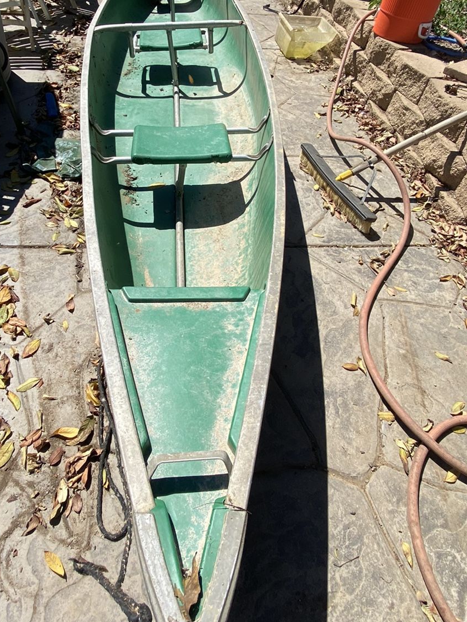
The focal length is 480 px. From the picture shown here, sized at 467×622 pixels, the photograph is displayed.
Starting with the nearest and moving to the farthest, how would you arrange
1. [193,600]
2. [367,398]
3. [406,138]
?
[193,600] < [367,398] < [406,138]

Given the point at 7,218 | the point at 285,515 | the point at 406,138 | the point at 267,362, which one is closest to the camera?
the point at 267,362

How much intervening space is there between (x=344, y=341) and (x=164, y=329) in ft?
5.10

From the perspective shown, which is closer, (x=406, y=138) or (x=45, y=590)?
(x=45, y=590)

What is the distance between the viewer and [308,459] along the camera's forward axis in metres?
2.81

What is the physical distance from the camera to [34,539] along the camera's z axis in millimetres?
2356

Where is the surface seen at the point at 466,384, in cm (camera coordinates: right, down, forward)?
(146, 44, 329)

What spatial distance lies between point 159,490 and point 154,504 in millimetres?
128

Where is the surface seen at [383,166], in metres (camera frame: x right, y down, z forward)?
(1.49, -1.47, 4.83)

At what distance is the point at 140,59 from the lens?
486cm

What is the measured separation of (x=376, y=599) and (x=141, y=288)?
1776 mm

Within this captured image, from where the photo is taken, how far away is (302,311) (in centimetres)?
349

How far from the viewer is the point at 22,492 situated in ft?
8.17

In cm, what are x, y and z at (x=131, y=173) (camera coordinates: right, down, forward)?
(-78, -106, 354)

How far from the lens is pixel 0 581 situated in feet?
7.32

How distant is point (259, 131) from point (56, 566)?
296cm

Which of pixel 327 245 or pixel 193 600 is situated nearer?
pixel 193 600

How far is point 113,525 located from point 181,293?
3.80ft

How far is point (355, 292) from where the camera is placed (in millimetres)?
3677

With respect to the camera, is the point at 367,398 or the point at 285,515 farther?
the point at 367,398

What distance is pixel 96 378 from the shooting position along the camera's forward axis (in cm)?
290

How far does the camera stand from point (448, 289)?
12.6 ft

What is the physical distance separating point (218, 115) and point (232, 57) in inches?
41.0
